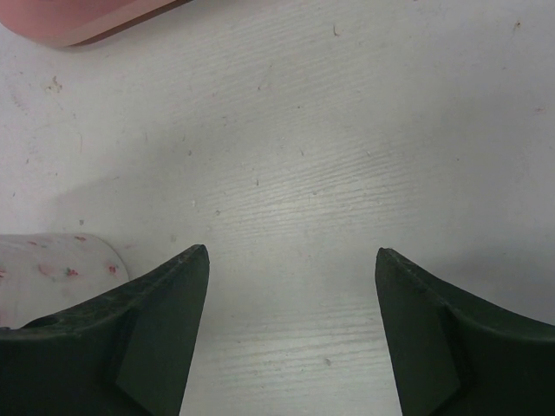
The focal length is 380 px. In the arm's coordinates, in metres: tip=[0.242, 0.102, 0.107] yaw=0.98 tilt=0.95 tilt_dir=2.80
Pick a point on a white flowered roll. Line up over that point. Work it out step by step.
White flowered roll: at (10, 279)
Where the gripper would land: (343, 240)
Error right in the image ≈ -0.178 m
Error up in the image ≈ -0.022 m
Image right, in the arm's axes = (cos(yaw), sin(yaw)) = (cos(0.98), sin(0.98)) = (0.557, 0.830)
Image up, in the arm's axes = (-sin(yaw), cos(yaw)) = (-0.830, 0.557)
Move = error right × image right + error up × image up = -0.178 × (0.557, 0.830) + (-0.022) × (-0.830, 0.557) = (-0.081, -0.160) m
Goal = tip + move = (0.242, 0.102) + (-0.081, -0.160) = (0.161, -0.058) m
Distance to move = √((-0.081)² + (-0.160)²) = 0.179 m
Lined up before the move (within 0.02 m)? 0.179 ≥ 0.02, so no
